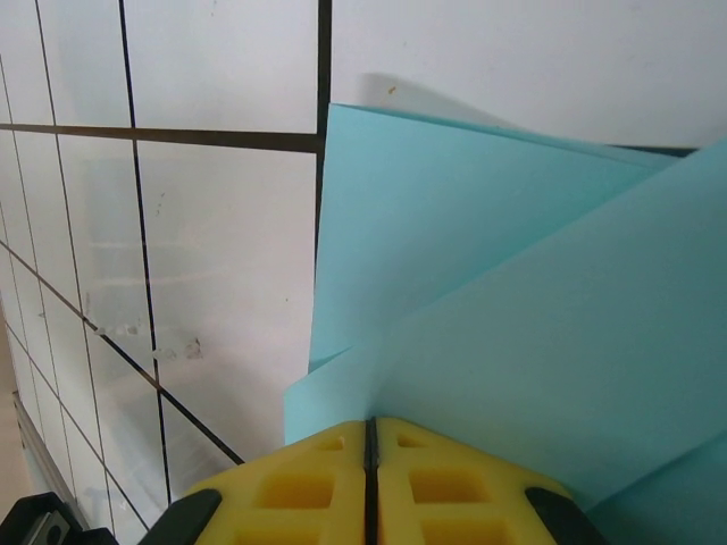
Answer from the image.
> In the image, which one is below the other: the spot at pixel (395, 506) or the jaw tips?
The spot at pixel (395, 506)
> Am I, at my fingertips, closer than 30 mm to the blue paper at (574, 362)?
No
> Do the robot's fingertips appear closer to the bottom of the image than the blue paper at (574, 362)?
Yes
